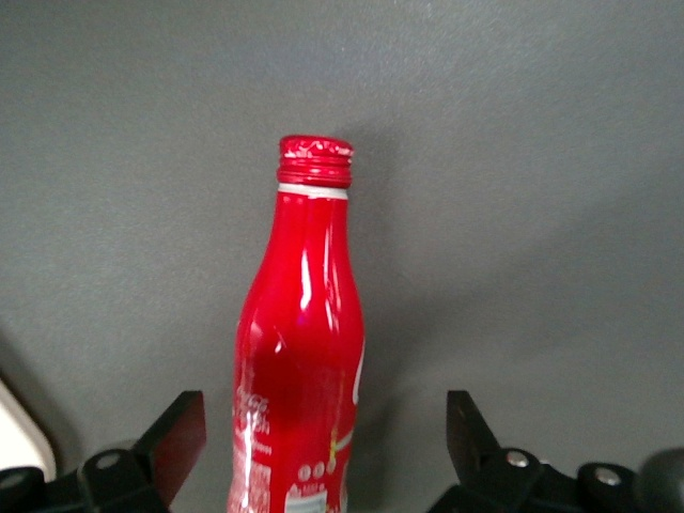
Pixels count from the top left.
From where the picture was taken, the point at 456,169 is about 181mm away.
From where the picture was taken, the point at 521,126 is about 178mm away.
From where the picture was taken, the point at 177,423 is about 119mm away.
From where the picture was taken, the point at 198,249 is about 191mm away.
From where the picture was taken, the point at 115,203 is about 189mm away.
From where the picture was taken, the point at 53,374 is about 203mm away.
